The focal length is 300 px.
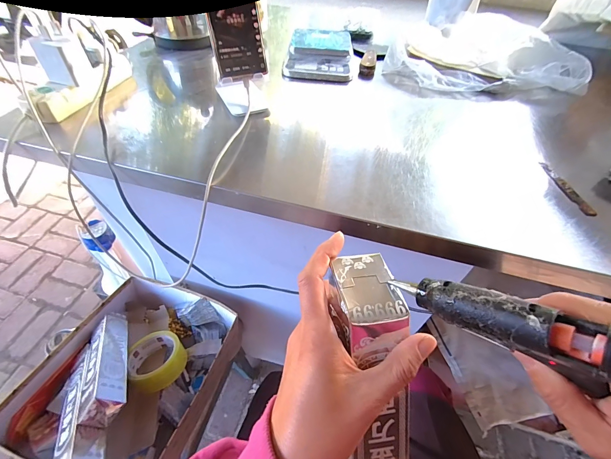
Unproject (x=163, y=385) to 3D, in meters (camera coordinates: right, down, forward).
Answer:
(-0.226, 0.248, 0.476)

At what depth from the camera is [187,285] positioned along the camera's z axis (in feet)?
2.07

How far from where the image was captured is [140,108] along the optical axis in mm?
654

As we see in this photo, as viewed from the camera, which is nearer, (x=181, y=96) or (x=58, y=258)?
(x=181, y=96)

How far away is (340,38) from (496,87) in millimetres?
308

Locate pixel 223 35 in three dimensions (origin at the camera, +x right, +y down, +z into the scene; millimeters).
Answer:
(-112, -266, 411)

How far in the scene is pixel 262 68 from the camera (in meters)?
0.45

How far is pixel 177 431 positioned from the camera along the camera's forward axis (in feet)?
1.42

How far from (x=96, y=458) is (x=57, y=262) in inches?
42.64

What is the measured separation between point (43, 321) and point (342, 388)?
126.8 cm

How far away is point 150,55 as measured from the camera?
611mm

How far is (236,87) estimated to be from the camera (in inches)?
19.22

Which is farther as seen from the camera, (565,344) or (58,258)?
(58,258)

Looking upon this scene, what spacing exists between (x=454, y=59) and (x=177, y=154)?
0.64m

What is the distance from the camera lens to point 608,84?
0.61m

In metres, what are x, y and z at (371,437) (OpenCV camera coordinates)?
(0.047, 0.147, 0.213)

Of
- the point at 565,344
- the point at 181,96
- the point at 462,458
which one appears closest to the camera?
the point at 565,344

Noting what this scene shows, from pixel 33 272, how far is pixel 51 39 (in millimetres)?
1094

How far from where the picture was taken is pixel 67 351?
1.616 feet

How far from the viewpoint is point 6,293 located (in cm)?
106.8

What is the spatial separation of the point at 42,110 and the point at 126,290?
1.127 ft

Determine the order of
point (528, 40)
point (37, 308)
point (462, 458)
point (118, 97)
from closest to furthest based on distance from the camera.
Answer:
point (462, 458)
point (118, 97)
point (528, 40)
point (37, 308)

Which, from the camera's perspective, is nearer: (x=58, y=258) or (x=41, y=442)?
(x=41, y=442)
